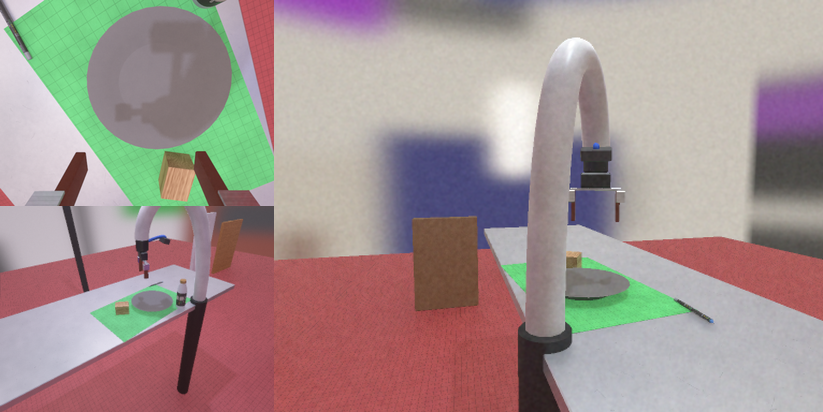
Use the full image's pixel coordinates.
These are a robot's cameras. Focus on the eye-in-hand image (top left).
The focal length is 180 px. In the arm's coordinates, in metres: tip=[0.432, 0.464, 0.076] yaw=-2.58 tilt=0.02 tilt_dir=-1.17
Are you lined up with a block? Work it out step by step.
Block: at (176, 176)
Where the gripper would land: (139, 104)
Offset right in the image ≈ 0.061 m
Offset up in the image ≈ -0.113 m
Image right, in the arm's axes = (cos(yaw), sin(yaw)) = (cos(-2.58), sin(-2.58)) = (-0.846, -0.533)
Image up, in the arm's axes = (-sin(yaw), cos(yaw)) = (0.533, -0.846)
Move = offset right × image right + offset up × image up = 0.061 × (-0.846, -0.533) + (-0.113) × (0.533, -0.846) = (-0.112, 0.063) m
New position = tip + move = (0.432, 0.464) + (-0.112, 0.063) = (0.320, 0.527) m
Distance to move = √((-0.112)² + 0.063²) = 0.129 m
Lined up (within 0.02 m)? 0.129 ≥ 0.02, so no
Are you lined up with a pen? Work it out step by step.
Pen: at (15, 31)
Where the gripper would land: (139, 104)
Offset right in the image ≈ -0.188 m
Offset up in the image ≈ 0.120 m
Image right, in the arm's axes = (cos(yaw), sin(yaw)) = (cos(-2.58), sin(-2.58)) = (-0.846, -0.533)
Image up, in the arm's axes = (-sin(yaw), cos(yaw)) = (0.533, -0.846)
Move = offset right × image right + offset up × image up = -0.188 × (-0.846, -0.533) + 0.120 × (0.533, -0.846) = (0.223, -0.001) m
New position = tip + move = (0.432, 0.464) + (0.223, -0.001) = (0.655, 0.463) m
Distance to move = √(0.223² + (-0.001)²) = 0.223 m
Lined up (within 0.02 m)? 0.223 ≥ 0.02, so no
